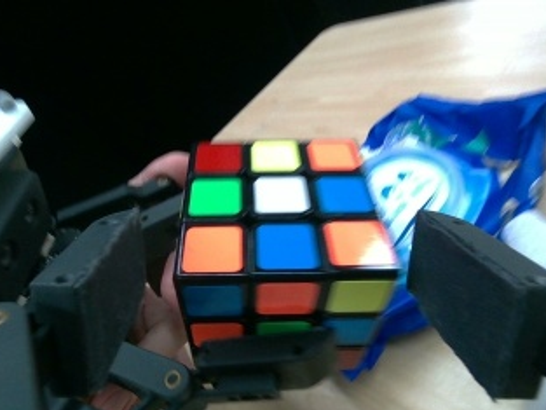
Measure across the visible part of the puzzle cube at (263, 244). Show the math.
Real size ≈ 5.5 cm
Edge pixels: (180, 236), (396, 259)
Size in the image = √((396 - 180)² + (259 - 236)²) = 217 px
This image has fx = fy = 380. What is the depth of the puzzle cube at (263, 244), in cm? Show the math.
Distance from the camera = focal length · real size / size in the image = 380 · 5.5 / 217 = 9.6 cm
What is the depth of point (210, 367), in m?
0.10
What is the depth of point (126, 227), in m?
0.08
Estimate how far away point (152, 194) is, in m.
0.17
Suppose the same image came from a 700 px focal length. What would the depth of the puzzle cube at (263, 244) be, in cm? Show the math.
Distance from the camera = focal length · real size / size in the image = 700 · 5.5 / 217 = 17.7 cm
